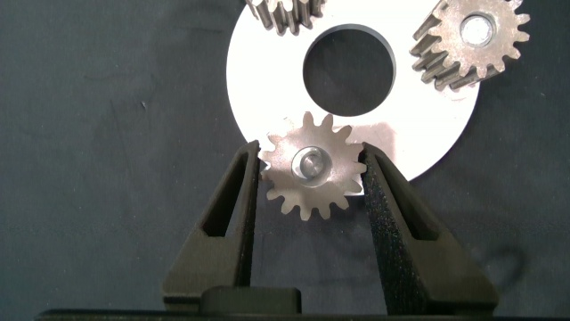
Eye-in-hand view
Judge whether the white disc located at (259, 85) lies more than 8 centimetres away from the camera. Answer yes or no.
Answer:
Yes.
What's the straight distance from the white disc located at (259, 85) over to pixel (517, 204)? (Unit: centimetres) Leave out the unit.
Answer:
16.2
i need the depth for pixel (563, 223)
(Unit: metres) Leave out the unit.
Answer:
0.162
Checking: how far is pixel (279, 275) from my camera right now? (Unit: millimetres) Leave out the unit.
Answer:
178
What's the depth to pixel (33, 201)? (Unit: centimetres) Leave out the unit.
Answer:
18.9
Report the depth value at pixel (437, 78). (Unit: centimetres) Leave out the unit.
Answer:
15.2
